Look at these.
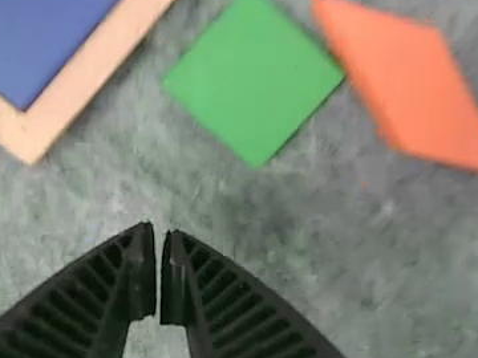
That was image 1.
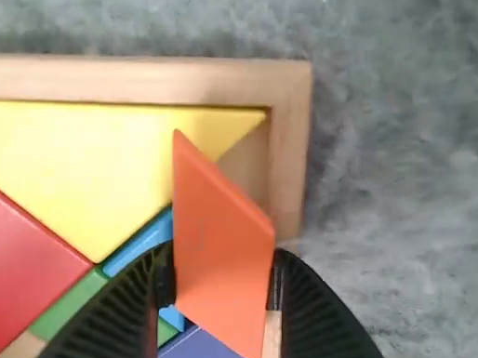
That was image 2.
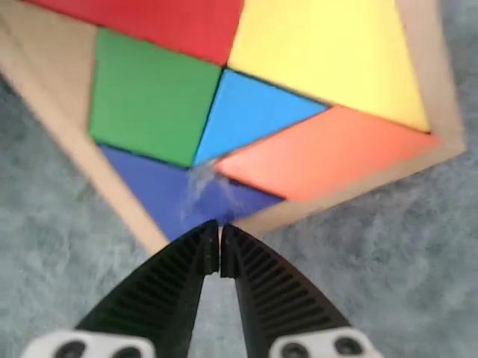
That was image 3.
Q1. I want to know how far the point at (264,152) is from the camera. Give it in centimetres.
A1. 12.5 centimetres

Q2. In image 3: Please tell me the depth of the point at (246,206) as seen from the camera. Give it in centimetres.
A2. 13.5 centimetres

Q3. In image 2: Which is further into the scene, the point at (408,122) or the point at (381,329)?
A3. the point at (381,329)

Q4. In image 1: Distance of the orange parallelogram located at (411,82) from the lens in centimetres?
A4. 16.5 centimetres

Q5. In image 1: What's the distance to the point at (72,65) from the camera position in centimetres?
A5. 14.9 centimetres

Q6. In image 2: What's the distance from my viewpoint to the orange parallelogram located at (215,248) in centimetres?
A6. 10.9 centimetres

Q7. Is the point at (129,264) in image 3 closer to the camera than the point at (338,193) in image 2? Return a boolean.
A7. false

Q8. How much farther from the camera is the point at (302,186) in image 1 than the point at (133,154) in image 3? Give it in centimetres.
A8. 5.1 centimetres

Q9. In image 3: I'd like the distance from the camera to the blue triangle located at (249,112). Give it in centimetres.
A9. 11.8 centimetres

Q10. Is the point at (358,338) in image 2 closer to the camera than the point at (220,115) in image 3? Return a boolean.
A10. true

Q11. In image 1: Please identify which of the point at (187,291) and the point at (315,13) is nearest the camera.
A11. the point at (187,291)

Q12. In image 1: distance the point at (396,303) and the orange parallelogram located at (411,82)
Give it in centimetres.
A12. 6.7 centimetres

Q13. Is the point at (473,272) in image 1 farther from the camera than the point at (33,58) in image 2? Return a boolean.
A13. true

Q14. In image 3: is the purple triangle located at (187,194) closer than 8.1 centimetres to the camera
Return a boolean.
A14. false

